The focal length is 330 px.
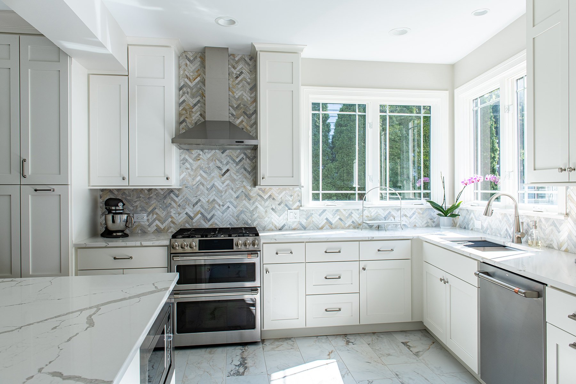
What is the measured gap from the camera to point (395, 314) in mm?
3002

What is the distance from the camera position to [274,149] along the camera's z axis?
3.11 metres

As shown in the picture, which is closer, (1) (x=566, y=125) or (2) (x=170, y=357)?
(2) (x=170, y=357)

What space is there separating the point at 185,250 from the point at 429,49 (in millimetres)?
2938

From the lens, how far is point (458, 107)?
3.54 m

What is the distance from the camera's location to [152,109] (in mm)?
2951

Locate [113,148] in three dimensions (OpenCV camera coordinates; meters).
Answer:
(-1.53, -0.38, 2.90)

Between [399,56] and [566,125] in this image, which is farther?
[399,56]

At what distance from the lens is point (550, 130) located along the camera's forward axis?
1.89m

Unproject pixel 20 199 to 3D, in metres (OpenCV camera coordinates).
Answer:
(-2.01, 0.06, 2.50)

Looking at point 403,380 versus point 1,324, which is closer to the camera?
point 1,324

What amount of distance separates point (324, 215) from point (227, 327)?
1.44 m

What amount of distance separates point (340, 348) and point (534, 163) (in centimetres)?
194

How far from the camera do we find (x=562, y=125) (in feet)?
5.91

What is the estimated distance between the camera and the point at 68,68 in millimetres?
2549

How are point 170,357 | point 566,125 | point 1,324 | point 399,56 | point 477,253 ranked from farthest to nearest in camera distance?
1. point 399,56
2. point 477,253
3. point 566,125
4. point 170,357
5. point 1,324

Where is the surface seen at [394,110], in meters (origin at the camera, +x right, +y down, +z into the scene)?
(1.18, -0.90, 3.67)

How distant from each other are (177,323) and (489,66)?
11.6 feet

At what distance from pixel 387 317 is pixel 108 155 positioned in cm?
286

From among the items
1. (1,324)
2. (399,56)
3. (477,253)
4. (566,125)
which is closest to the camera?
(1,324)

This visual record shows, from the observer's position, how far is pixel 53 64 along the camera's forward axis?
2.53m

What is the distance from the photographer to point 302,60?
11.3ft

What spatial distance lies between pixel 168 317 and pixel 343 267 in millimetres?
1815
